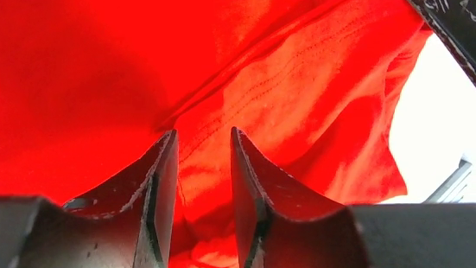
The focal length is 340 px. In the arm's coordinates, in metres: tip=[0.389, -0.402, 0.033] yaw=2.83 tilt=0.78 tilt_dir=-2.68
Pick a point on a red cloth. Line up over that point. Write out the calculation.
Red cloth: pixel (100, 18)
Spot straight below the gripper: (188, 126)
Gap right in the image ≈ -0.034 m
Gap up in the image ≈ 0.053 m
Image right, in the arm's axes = (cos(yaw), sin(yaw)) = (cos(2.83), sin(2.83)) = (-0.952, 0.307)
Image up, in the arm's axes = (-sin(yaw), cos(yaw)) = (-0.307, -0.952)
Move = gap right * image right + gap up * image up = -0.034 * (-0.952, 0.307) + 0.053 * (-0.307, -0.952) = (0.016, -0.061) m
Goal = tip + move = (0.389, -0.402) + (0.016, -0.061) = (0.405, -0.463) m
Distance to move = sqrt(0.016^2 + (-0.061)^2) = 0.063 m
Lined up to begin with (within 0.02 m)? 0.063 >= 0.02, so no
